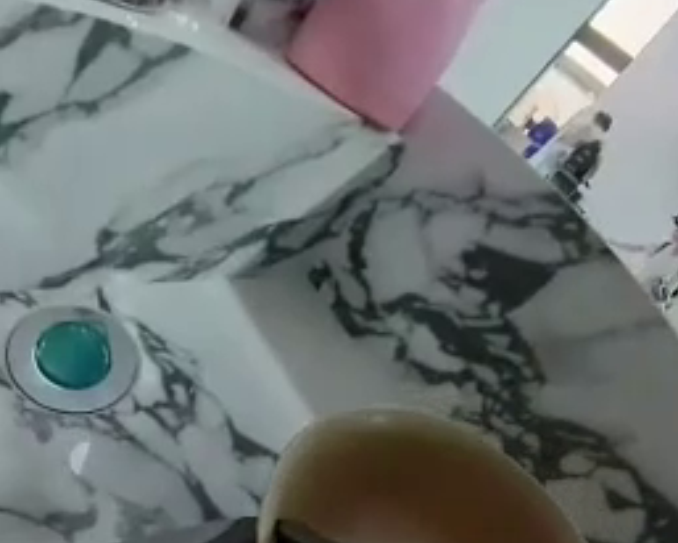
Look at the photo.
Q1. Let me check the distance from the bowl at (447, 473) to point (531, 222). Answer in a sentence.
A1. Going straight from the bowl at (447, 473) to point (531, 222) covers 0.152 m.

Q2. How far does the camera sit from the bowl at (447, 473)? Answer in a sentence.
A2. Seen from the camera, the bowl at (447, 473) lies at a depth of 0.140 m.

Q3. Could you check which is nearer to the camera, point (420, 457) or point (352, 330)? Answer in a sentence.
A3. Between point (420, 457) and point (352, 330), the one more in the foreground is point (420, 457).

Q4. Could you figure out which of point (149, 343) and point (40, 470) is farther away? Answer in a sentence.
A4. Of the two, point (149, 343) and point (40, 470), the farther is point (149, 343).

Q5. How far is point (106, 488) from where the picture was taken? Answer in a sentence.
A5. Point (106, 488) sits 0.122 m from the camera.

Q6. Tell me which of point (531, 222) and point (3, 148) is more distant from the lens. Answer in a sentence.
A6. Of point (531, 222) and point (3, 148), the one sitting further away is point (531, 222).

